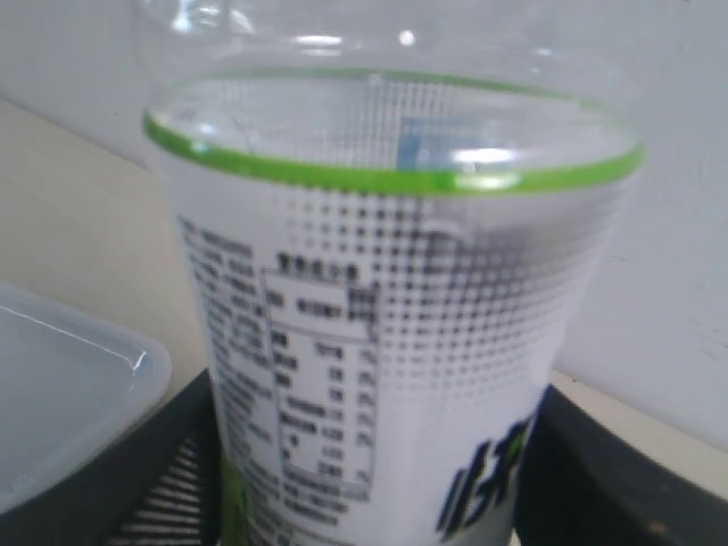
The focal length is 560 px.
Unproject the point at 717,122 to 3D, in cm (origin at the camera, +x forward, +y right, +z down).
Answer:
(21.0, 13.1, -4.7)

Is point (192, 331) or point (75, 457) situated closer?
point (75, 457)

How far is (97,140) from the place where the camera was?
48.8cm

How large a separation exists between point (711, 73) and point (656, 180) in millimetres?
44

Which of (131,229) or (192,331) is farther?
(131,229)

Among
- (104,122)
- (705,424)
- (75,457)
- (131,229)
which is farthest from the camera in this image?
(104,122)

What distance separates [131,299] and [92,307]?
18mm

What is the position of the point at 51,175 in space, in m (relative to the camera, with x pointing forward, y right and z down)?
(0.415, -0.228, -0.054)

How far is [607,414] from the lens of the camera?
0.253 m

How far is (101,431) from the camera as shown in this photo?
203 millimetres

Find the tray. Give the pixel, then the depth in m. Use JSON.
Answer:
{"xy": [68, 388], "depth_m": 0.221}

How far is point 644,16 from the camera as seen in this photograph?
216 mm

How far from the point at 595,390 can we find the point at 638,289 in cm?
5.4

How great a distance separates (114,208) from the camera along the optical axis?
37.9cm

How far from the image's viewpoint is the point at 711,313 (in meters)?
0.233

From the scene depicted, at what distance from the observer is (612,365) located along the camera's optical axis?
10.63 inches

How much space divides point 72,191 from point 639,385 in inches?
14.62

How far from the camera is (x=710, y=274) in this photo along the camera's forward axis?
229mm
